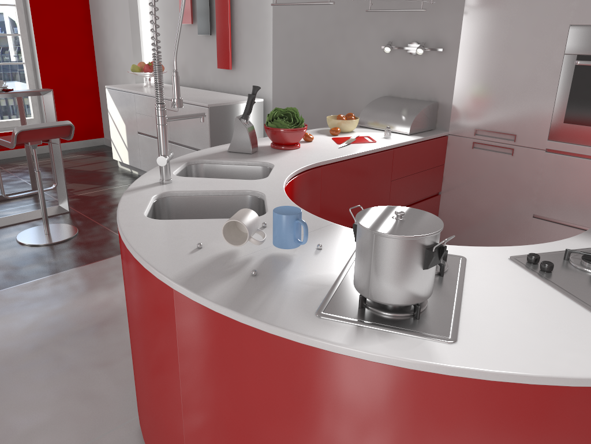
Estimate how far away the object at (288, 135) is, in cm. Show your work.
Opposite edges: (264, 127), (307, 126)
Real size ≈ 22.8 cm
Size in the image = √((307 - 264)² + (127 - 126)²) = 43 px
Focal length ≈ 510 px
Depth = focal length × real size / size in the image = 510 × 22.8 / 43 = 270.4 cm
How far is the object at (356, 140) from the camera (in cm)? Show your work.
Opposite edges: (333, 140), (373, 139)
Real size ≈ 22.9 cm
Size in the image = √((373 - 333)² + (140 - 139)²) = 40 px
Depth = focal length × real size / size in the image = 510 × 22.9 / 40 = 292.0 cm
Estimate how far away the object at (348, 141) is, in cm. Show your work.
Opposite edges: (339, 148), (357, 135)
Real size ≈ 12.5 cm
Size in the image = √((357 - 339)² + (148 - 135)²) = 22 px
Depth = focal length × real size / size in the image = 510 × 12.5 / 22 = 289.8 cm
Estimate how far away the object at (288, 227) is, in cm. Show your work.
Opposite edges: (289, 205), (289, 249)
Real size ≈ 12.0 cm
Size in the image = 249 - 205 = 44 px
Depth = focal length × real size / size in the image = 510 × 12.0 / 44 = 139.1 cm
